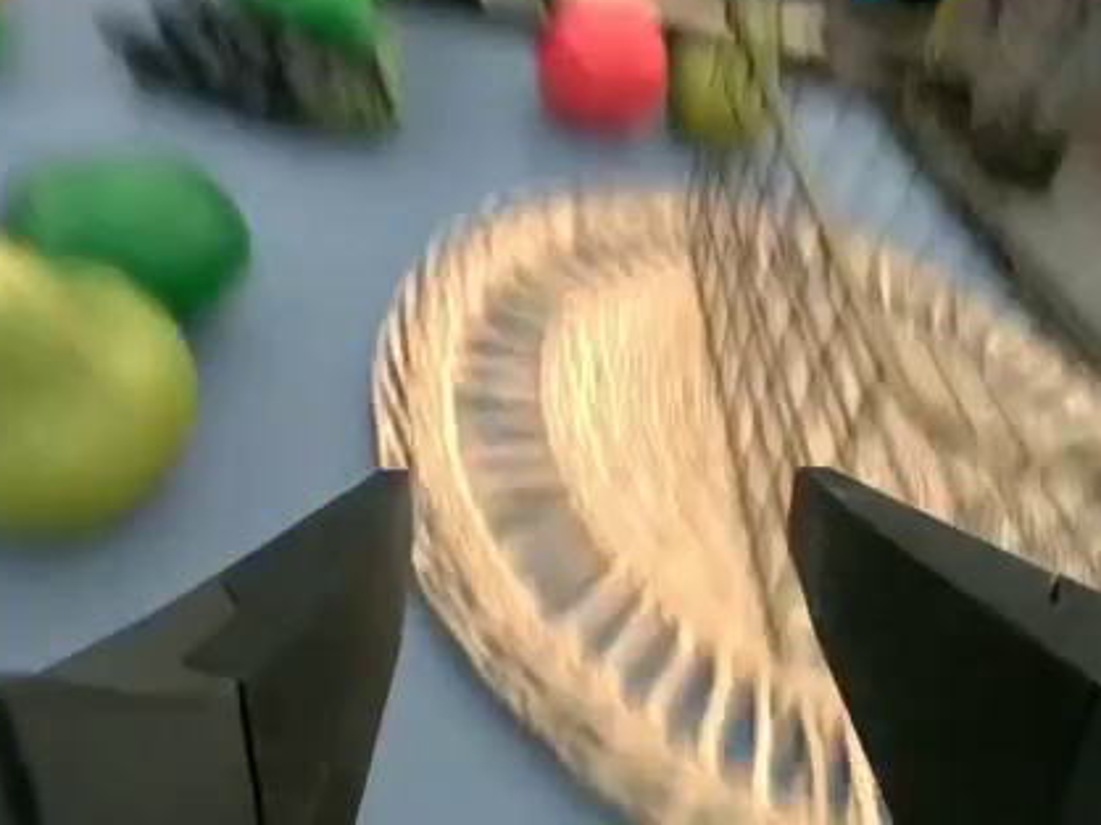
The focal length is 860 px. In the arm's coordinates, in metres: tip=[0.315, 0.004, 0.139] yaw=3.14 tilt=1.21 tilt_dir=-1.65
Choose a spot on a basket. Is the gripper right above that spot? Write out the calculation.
Basket: at (633, 404)
Going straight down, the gripper lands: below the picture
Error right in the picture ≈ 0.068 m
Error up in the picture ≈ 0.172 m
Picture right, in the arm's axes = (cos(yaw), sin(yaw)) = (cos(3.14), sin(3.14)) = (-1.000, 0.002)
Picture up, in the arm's axes = (-sin(yaw), cos(yaw)) = (-0.002, -1.000)
Move = error right · picture right + error up · picture up = 0.068 · (-1.000, 0.002) + 0.172 · (-0.002, -1.000) = (-0.068, -0.172) m
Goal = tip + move = (0.315, 0.004) + (-0.068, -0.172) = (0.247, -0.168) m
Distance to move = √((-0.068)² + (-0.172)²) = 0.185 m
Lined up (within 0.02 m)? 0.185 ≥ 0.02, so no
